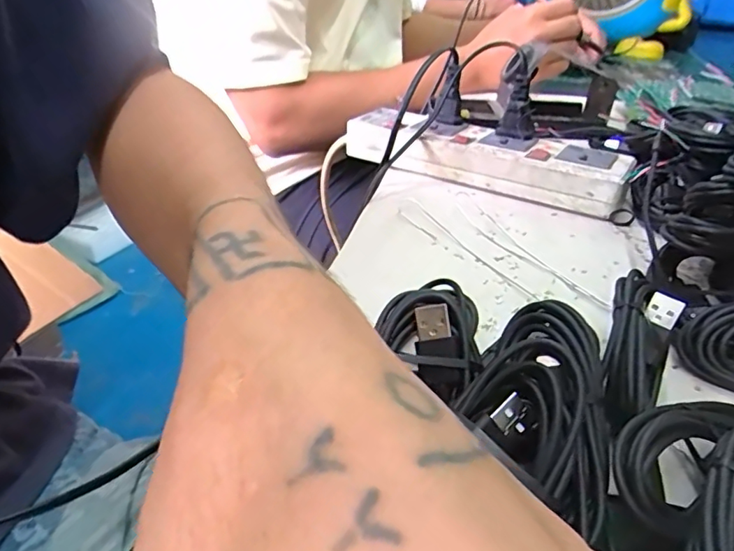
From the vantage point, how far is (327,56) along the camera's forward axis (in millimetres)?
688

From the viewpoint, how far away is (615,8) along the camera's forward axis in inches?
34.46

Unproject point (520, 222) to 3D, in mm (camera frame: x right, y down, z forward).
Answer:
(99, -34, 341)

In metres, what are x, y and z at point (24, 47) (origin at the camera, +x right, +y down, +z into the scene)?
(-0.140, -0.093, 0.216)

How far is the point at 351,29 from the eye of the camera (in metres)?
0.69

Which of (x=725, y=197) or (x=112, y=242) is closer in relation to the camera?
(x=725, y=197)

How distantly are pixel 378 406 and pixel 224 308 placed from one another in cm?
3.8

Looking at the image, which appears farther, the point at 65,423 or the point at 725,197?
the point at 65,423

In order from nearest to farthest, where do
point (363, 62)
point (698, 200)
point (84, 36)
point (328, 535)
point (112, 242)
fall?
1. point (328, 535)
2. point (84, 36)
3. point (698, 200)
4. point (363, 62)
5. point (112, 242)

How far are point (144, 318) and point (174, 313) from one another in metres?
0.08

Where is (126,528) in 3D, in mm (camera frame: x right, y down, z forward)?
(-127, 133, 279)

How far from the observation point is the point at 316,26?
25.27 inches

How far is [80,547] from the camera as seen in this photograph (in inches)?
10.37

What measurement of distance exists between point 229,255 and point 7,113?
0.17m

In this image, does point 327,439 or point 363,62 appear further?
point 363,62

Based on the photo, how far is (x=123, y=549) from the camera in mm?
268

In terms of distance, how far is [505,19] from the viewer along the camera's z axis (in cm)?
61.5

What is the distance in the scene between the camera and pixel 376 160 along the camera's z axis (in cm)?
41.9

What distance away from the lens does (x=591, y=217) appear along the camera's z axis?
35.4 centimetres

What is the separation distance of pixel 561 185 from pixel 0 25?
12.27 inches

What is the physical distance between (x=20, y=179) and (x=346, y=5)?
0.56 metres

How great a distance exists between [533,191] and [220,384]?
0.32m

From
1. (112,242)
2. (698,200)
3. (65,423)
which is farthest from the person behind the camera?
(112,242)
